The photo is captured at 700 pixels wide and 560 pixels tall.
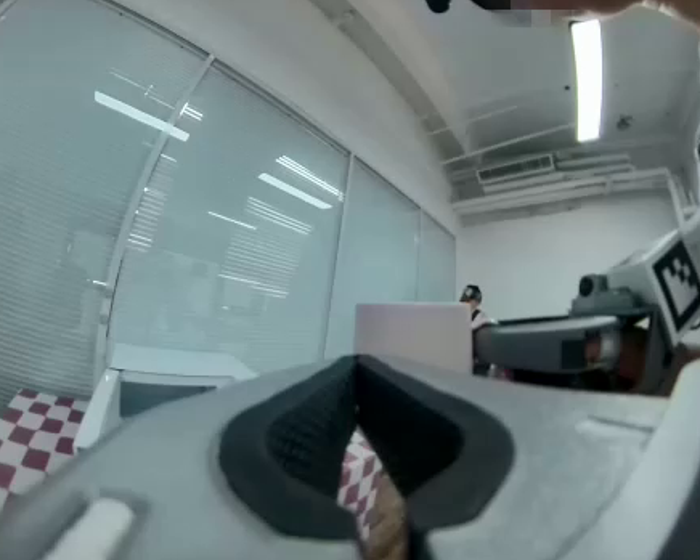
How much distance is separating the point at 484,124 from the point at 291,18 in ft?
8.375

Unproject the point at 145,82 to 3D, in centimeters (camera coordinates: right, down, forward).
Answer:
(-99.7, -91.1, 70.0)

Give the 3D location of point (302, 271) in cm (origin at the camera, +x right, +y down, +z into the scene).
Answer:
(-29.4, -4.7, 149.1)

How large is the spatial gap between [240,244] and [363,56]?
2364 mm

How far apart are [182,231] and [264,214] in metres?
0.460

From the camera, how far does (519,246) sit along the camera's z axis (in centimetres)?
314.5

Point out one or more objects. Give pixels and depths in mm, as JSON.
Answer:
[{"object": "microwave", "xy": [169, 382], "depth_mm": 671}]

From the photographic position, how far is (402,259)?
2348 mm

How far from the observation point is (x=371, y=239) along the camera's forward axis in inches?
78.71

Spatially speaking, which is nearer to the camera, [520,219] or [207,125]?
[207,125]

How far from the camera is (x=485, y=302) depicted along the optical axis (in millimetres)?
3310

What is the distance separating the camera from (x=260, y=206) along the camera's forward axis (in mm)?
1262

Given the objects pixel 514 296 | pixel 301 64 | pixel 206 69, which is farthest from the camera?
pixel 514 296

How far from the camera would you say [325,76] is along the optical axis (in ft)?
5.029

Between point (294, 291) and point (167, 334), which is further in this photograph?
point (294, 291)

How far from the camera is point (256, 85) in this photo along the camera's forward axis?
114.0cm

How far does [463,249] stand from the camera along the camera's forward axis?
11.800 feet

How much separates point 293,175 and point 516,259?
330.4 centimetres
